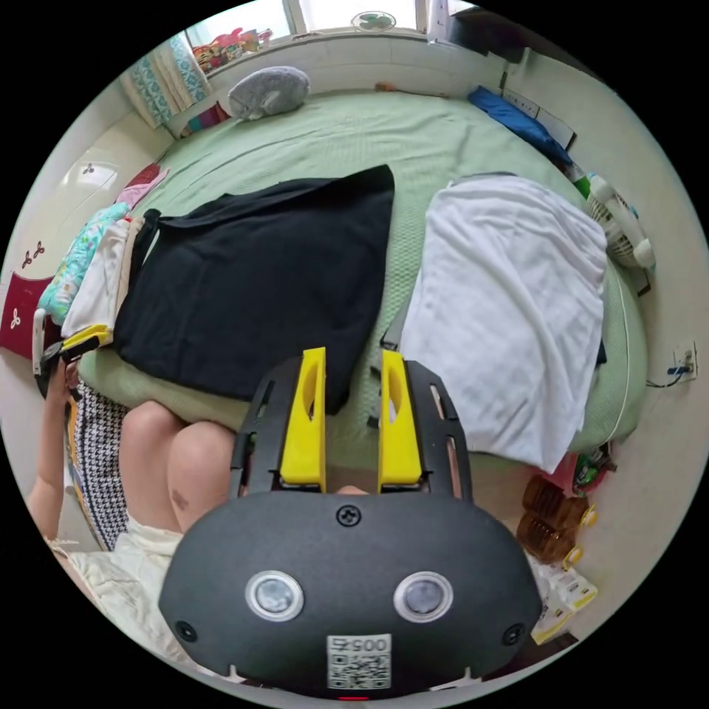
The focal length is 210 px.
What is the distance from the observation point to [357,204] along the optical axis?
0.835ft

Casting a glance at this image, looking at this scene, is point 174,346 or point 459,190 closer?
point 459,190

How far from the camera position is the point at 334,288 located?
0.228 meters

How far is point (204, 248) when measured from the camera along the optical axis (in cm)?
27.5

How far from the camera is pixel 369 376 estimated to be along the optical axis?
21.7 centimetres

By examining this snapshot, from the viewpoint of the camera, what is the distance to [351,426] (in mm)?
218

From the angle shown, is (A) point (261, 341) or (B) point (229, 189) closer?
(A) point (261, 341)

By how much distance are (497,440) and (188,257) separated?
21.43 inches

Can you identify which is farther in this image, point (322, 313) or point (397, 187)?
point (397, 187)

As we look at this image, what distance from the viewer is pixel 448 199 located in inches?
7.90

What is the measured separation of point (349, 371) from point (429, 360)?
0.264 feet

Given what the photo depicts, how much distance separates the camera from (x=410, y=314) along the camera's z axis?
20.9cm

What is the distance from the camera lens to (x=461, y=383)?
0.172 meters

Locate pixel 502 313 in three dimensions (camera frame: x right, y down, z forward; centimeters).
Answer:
(14.0, -4.2, 16.7)

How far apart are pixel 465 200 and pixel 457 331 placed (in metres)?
0.171

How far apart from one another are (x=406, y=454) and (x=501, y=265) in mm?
204

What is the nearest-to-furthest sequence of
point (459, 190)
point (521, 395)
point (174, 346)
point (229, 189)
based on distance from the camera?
point (521, 395) < point (459, 190) < point (174, 346) < point (229, 189)

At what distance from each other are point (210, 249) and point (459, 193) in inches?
15.28

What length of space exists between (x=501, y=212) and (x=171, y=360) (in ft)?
1.602

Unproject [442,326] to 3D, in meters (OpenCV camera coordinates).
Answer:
(0.082, -0.030, 0.188)

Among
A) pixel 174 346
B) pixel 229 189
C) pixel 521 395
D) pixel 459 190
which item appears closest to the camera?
pixel 521 395

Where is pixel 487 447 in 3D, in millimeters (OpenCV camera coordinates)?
(136, 94, 177)

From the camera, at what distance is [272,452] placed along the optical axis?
6.4 centimetres
